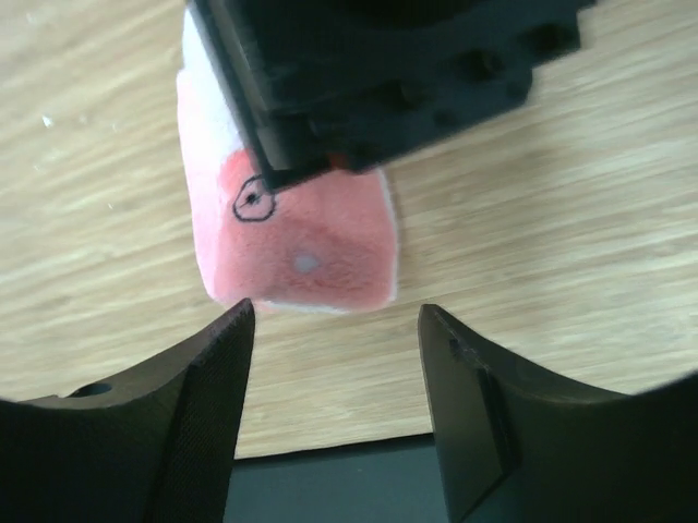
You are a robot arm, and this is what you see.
Query: what depth is the point at (110,128) at
(Unit: centimeters) Roughly is fine. Answer in JSON.
Result: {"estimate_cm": 23}
Query: Could you figure out which of the point at (245,418) and the point at (242,382) is farther away? Answer in JSON.
Result: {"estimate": "point at (245,418)"}
Query: how far away is the point at (40,204) from the camera in this shot
(Unit: centimeters) Roughly is fine. Answer in JSON.
Result: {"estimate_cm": 25}
Query: From the camera's point of view, is the point at (473,423) or the point at (145,494) farther away? Answer in JSON.
Result: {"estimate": "point at (473,423)"}
Query: What's the distance to the point at (375,141) from the camera position, in centimeters? Roughly is fine. Answer in JSON.
Result: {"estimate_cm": 9}
Query: Distance, the point at (40,204) to the point at (473,423), in centimeters? Roughly is fine. Answer in JSON.
Result: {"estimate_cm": 27}
